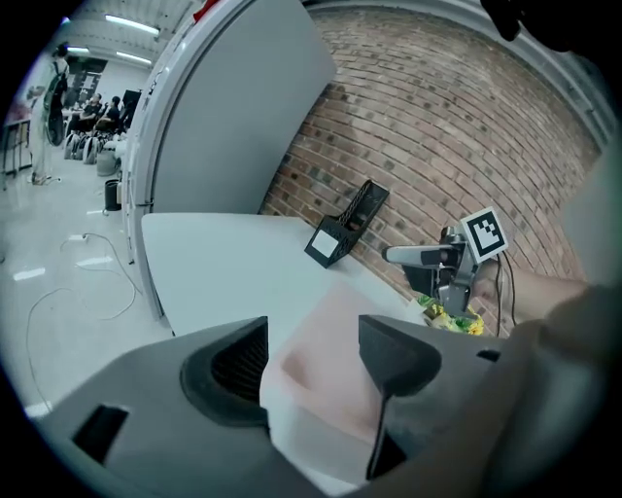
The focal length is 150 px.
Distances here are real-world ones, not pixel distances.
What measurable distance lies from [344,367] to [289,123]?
79.3 centimetres

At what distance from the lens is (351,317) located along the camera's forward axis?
0.965ft

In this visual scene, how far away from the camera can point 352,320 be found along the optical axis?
0.942 ft

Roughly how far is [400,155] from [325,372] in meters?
0.703

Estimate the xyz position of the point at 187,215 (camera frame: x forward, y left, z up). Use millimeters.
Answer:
(267, 282, 70)

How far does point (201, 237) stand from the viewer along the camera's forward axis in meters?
0.248

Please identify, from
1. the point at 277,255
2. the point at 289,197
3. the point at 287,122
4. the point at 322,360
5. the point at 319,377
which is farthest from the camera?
the point at 289,197

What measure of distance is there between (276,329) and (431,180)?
2.218 feet

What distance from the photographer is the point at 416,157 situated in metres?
0.451

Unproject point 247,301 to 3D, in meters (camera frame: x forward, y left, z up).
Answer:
(0.203, 0.099, -0.082)

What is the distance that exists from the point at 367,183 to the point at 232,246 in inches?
19.30

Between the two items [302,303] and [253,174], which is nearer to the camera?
[302,303]

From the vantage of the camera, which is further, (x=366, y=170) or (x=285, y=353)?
(x=366, y=170)

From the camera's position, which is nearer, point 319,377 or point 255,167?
point 319,377

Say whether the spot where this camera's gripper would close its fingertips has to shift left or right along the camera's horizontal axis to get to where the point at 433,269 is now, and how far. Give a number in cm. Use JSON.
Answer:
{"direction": "right", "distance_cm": 19.2}

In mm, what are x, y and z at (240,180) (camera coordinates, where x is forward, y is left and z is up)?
(533, 294, 270)

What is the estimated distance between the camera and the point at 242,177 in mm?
530

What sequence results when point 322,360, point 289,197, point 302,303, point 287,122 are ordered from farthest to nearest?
point 289,197
point 287,122
point 302,303
point 322,360

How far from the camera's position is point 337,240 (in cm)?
38.3

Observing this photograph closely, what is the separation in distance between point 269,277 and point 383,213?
498 mm

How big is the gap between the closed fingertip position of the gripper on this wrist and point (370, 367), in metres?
0.052

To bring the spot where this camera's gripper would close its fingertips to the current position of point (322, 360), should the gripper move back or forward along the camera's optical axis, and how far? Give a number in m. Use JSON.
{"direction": "forward", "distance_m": 0.070}

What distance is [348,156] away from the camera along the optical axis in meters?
0.567

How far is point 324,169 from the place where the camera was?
2.046 feet

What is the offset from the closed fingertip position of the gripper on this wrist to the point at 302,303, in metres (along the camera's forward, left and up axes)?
(0.150, 0.027, -0.053)

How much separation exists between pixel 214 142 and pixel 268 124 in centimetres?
22.1

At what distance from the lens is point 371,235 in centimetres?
58.3
